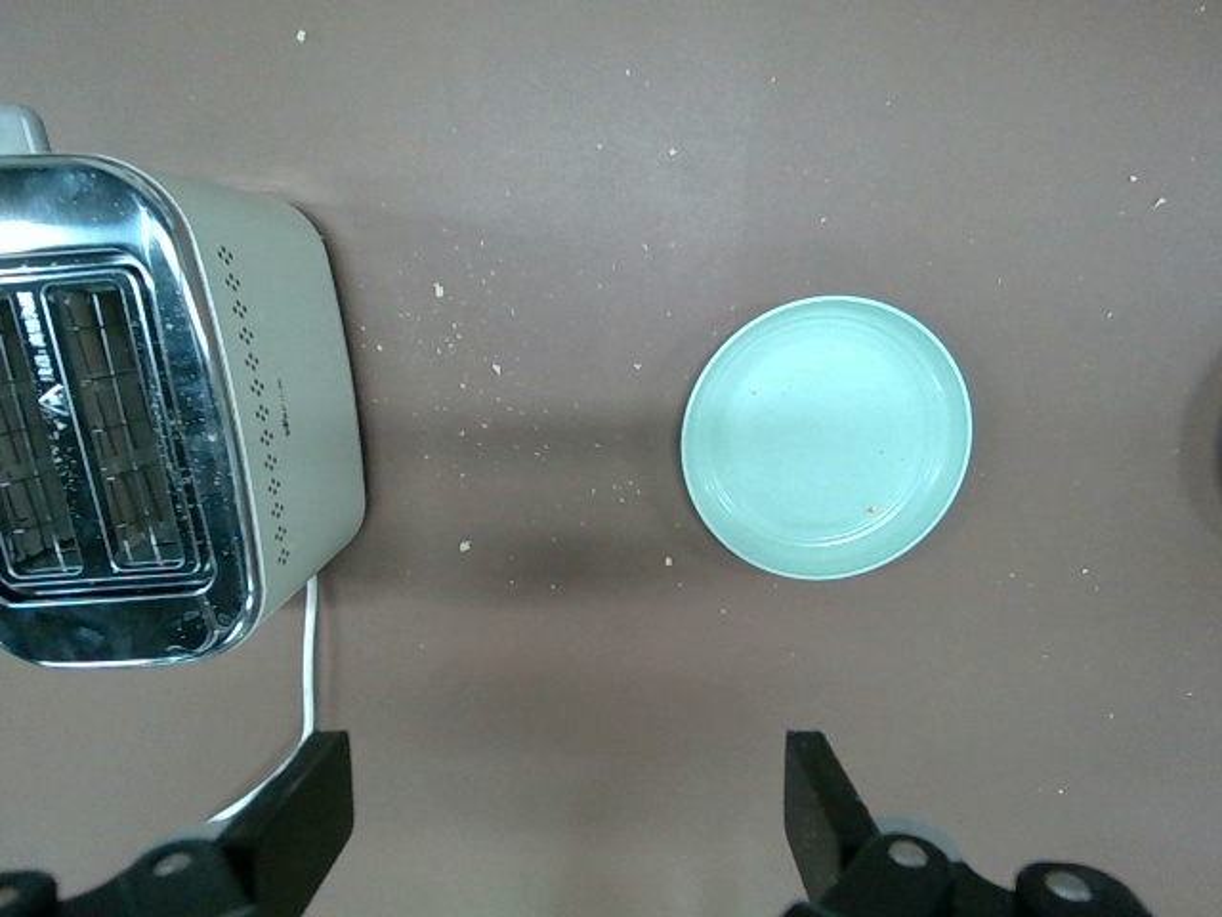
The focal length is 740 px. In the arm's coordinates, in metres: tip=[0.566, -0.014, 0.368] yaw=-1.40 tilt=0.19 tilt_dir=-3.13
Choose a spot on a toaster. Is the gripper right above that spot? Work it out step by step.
Toaster: pixel (184, 482)
Spot straight below the gripper: (617, 412)
Error right in the image: about -0.203 m
Error up in the image: about 0.007 m (measured parallel to the ground, though from here the point appears below the landing spot)
Image right, in the arm's axes = (cos(yaw), sin(yaw)) = (cos(-1.40), sin(-1.40)) = (0.170, -0.985)
Image up, in the arm's axes = (-sin(yaw), cos(yaw)) = (0.985, 0.170)
Move = error right * image right + error up * image up = -0.203 * (0.170, -0.985) + 0.007 * (0.985, 0.170) = (-0.028, 0.201) m
New position = tip + move = (0.566, -0.014) + (-0.028, 0.201) = (0.538, 0.187) m
Distance to move = sqrt((-0.028)^2 + 0.201^2) = 0.203 m
Lined up (within 0.02 m)? 0.203 >= 0.02, so no
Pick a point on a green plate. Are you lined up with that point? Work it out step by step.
Green plate: pixel (829, 415)
Spot straight below the gripper: (617, 412)
Error right in the image: about 0.149 m
Error up in the image: about -0.002 m
Image right, in the arm's axes = (cos(yaw), sin(yaw)) = (cos(-1.40), sin(-1.40)) = (0.170, -0.985)
Image up, in the arm's axes = (-sin(yaw), cos(yaw)) = (0.985, 0.170)
Move = error right * image right + error up * image up = 0.149 * (0.170, -0.985) + (-0.002) * (0.985, 0.170) = (0.023, -0.147) m
New position = tip + move = (0.566, -0.014) + (0.023, -0.147) = (0.589, -0.161) m
Distance to move = sqrt(0.023^2 + (-0.147)^2) = 0.149 m
Lined up (within 0.02 m)? 0.149 >= 0.02, so no
